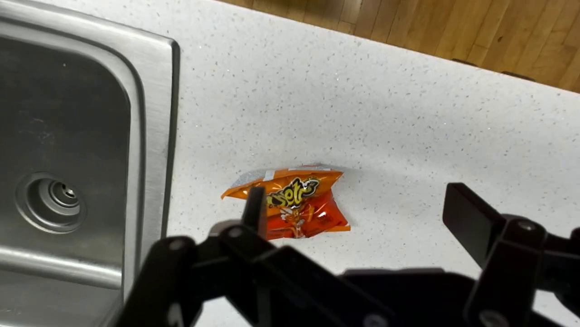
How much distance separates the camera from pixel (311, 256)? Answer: about 41.8cm
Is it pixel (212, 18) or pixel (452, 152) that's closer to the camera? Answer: pixel (212, 18)
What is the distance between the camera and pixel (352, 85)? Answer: about 33.2cm
